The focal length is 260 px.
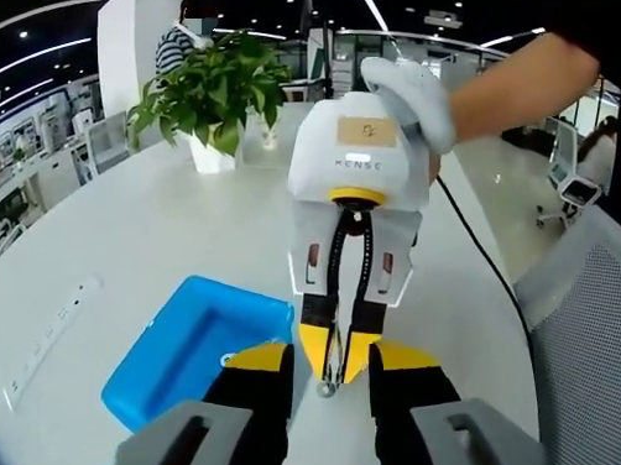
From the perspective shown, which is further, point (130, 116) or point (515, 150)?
point (515, 150)

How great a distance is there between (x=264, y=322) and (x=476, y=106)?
0.901 feet

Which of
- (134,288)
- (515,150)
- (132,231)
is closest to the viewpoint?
(134,288)

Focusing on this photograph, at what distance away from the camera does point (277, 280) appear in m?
0.32

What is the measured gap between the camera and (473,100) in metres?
0.17

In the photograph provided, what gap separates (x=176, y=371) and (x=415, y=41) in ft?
21.20

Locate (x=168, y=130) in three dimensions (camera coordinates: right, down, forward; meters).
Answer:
(-0.333, -0.232, 0.511)

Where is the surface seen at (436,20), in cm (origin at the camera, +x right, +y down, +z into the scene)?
(258.3, -455.2, 372.7)

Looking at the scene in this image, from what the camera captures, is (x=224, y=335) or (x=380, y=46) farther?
(x=380, y=46)

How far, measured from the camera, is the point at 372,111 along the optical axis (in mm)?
103

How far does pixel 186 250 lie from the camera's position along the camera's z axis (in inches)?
14.56

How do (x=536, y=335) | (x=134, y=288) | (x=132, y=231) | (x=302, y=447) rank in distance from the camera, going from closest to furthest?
1. (x=302, y=447)
2. (x=536, y=335)
3. (x=134, y=288)
4. (x=132, y=231)

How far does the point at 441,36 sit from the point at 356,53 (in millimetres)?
2022

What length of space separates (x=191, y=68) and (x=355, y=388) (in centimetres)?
64.0

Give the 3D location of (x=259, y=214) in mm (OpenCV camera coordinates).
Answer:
(-89, -31, 445)

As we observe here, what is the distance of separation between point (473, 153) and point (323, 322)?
4013mm

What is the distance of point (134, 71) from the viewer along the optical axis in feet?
6.47

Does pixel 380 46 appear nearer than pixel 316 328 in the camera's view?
No

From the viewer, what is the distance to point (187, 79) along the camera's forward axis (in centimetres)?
45.0

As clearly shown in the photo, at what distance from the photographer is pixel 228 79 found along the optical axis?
423 millimetres

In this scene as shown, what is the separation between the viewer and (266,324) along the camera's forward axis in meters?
0.24

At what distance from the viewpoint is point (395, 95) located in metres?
0.10

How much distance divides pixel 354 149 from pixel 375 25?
20.680ft
